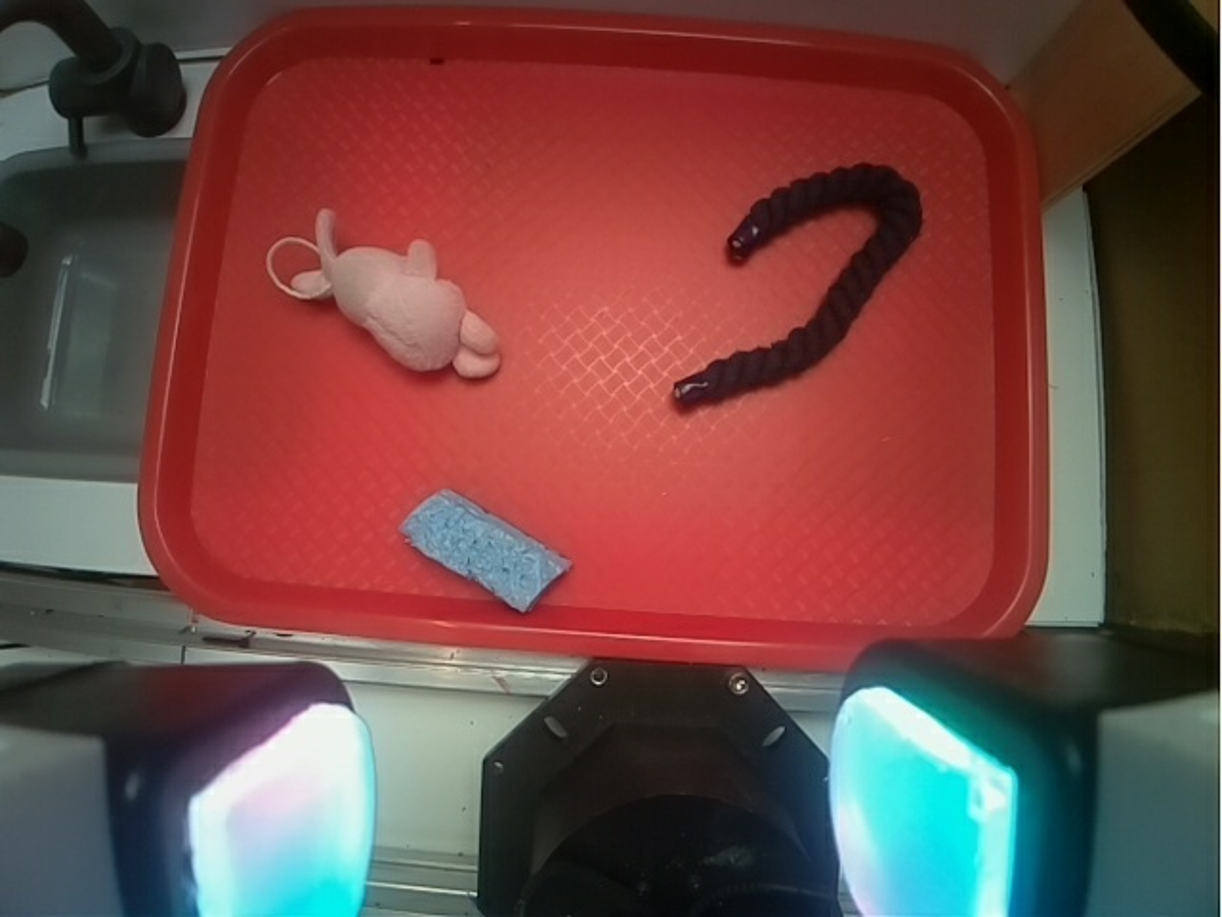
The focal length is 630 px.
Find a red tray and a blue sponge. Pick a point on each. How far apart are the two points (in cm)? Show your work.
Red tray: pixel (575, 46), depth ≈ 31.1 cm
Blue sponge: pixel (482, 547), depth ≈ 27.6 cm
Gap across the image ≈ 25.2 cm
Depth gap = 31.1 - 27.6 = 3.5 cm
Total distance = √(gap across the image² + depth gap²) = √(25.2² + 3.5²) = 25.4 cm
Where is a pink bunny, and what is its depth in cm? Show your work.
Pixel: (405, 308)
Opposite edges: (315, 241), (499, 357)
Size in the image = √((499 - 315)² + (357 - 241)²) = 218 px
True size ≈ 9.8 cm
Distance from the camera = focal length · true size / size in the image = 630 · 9.8 / 218 = 28.3 cm
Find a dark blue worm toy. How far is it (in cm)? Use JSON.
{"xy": [856, 287], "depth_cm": 29.3}
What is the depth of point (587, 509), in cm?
29.4
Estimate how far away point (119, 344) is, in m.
0.312
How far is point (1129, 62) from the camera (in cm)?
23.1
